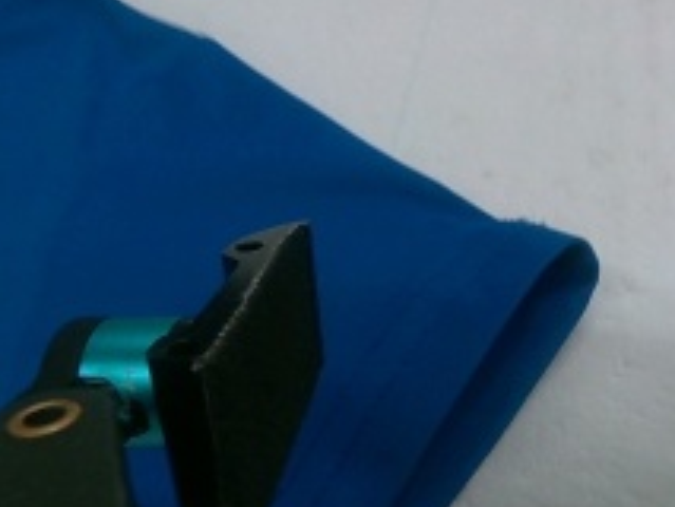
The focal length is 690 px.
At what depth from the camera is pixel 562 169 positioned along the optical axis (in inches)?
6.15

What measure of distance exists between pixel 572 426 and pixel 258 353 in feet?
0.23

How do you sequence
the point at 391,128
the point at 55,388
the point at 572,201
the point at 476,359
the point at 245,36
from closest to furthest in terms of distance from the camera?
the point at 55,388
the point at 476,359
the point at 572,201
the point at 391,128
the point at 245,36

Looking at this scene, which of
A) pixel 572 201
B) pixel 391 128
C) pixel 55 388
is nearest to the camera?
pixel 55 388

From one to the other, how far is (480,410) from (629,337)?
1.31 inches

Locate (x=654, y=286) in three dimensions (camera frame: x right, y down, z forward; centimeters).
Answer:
(6.5, 0.7, 13.3)

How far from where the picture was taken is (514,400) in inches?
4.97

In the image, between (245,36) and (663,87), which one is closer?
(663,87)

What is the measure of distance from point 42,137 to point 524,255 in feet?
0.45

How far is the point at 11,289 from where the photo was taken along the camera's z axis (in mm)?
171

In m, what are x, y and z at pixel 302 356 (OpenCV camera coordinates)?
(-0.004, 0.014, 0.095)

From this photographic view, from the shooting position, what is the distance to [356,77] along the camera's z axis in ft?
0.63

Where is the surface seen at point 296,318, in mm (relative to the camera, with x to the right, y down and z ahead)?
(-5, 9, 95)

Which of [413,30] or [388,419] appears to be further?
[413,30]

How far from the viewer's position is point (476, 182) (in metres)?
0.16

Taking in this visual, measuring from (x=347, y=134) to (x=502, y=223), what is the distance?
5.4cm

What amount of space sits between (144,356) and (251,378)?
0.01 meters

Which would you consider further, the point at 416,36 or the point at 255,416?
the point at 416,36

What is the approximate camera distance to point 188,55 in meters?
0.20

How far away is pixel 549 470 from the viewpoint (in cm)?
11.9

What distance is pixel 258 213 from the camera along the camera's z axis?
0.554ft

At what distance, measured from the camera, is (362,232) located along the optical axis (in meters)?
0.16

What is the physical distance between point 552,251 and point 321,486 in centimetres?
6.2
